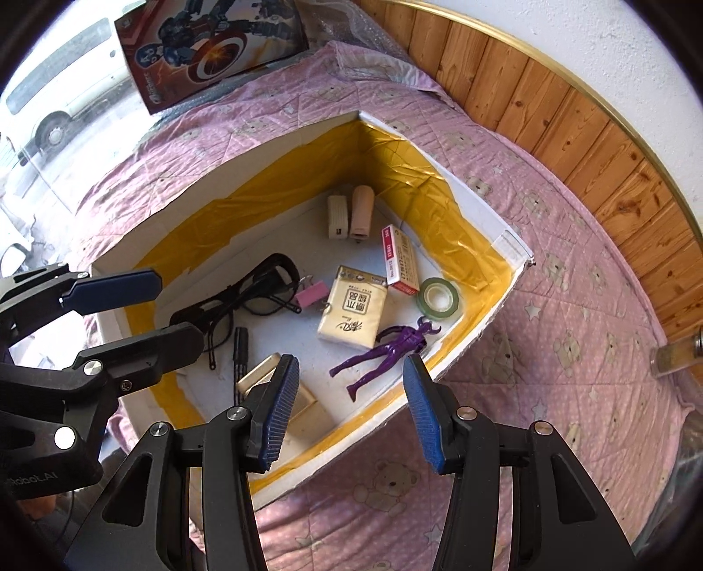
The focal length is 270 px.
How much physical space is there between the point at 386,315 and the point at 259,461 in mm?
230

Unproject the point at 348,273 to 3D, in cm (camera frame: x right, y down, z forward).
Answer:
(0.0, -1.8, 26.9)

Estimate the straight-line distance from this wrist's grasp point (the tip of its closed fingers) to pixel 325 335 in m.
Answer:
0.122

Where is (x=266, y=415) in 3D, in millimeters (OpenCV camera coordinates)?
(-25, 39, 75)

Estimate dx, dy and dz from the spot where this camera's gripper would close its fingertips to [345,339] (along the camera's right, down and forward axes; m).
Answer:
(-0.004, 0.007, 0.115)

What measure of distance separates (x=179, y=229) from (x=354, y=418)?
238 millimetres

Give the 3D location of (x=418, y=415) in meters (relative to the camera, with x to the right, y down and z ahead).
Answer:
(0.025, 0.044, 0.087)

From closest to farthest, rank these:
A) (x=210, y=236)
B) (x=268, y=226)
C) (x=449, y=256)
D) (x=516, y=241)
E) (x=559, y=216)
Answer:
(x=516, y=241) < (x=210, y=236) < (x=449, y=256) < (x=268, y=226) < (x=559, y=216)

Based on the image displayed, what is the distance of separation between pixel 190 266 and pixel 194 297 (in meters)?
0.037

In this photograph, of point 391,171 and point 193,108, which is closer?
point 391,171

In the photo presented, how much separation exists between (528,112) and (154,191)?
69.6 centimetres

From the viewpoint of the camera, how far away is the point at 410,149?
22.5 centimetres

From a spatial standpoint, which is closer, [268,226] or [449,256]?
[449,256]

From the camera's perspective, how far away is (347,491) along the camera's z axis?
20.7 centimetres

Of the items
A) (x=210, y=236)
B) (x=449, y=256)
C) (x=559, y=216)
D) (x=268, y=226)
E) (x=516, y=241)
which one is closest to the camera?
(x=516, y=241)

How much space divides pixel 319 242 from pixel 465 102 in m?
0.490

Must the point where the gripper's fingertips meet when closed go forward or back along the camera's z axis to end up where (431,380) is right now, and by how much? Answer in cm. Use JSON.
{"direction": "back", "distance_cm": 3.6}

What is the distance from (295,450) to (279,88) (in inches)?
24.83

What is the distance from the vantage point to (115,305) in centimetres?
10.5

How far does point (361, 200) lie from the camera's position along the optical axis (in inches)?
11.39

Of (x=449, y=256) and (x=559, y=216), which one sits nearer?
(x=449, y=256)

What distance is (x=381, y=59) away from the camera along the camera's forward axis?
445 mm

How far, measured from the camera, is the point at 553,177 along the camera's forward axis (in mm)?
395

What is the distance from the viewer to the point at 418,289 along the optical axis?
0.274m

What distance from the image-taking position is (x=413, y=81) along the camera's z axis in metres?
0.468

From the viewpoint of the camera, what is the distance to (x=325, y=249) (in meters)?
0.306

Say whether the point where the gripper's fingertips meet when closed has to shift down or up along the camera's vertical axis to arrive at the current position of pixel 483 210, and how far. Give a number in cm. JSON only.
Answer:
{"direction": "up", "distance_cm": 10.4}
